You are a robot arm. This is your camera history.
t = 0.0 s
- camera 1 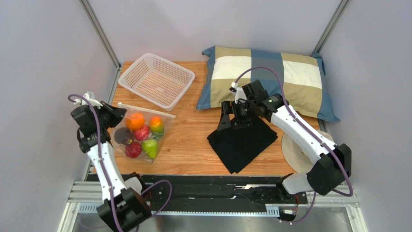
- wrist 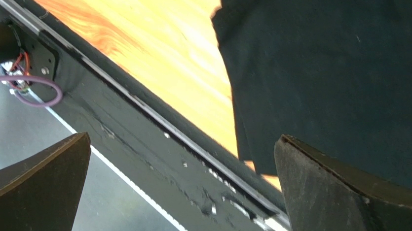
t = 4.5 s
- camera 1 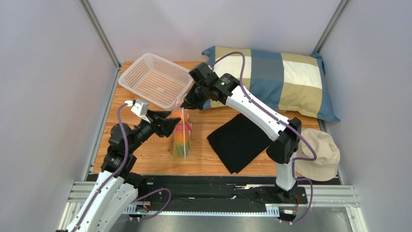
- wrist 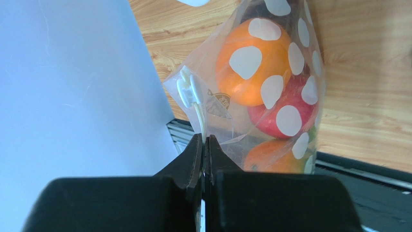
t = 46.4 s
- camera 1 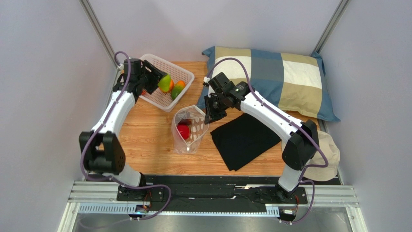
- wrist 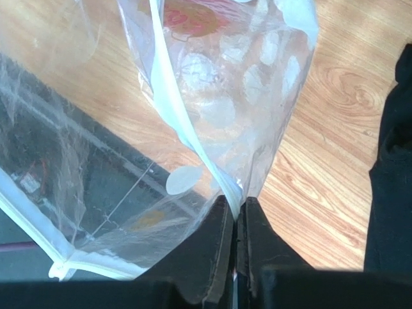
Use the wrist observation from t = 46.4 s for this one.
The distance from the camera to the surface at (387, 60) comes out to 26 cm.
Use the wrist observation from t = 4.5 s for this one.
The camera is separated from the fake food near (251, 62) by 19 cm.
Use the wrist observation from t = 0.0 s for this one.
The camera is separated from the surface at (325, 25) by 26 cm.
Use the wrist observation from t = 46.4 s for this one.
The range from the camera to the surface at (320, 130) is 31 cm.
